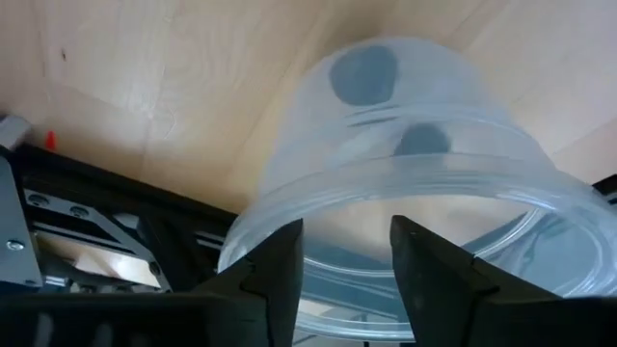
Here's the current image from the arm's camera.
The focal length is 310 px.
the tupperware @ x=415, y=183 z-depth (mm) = 70
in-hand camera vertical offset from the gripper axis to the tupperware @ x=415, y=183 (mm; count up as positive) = +30
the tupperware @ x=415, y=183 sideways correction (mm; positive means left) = -13
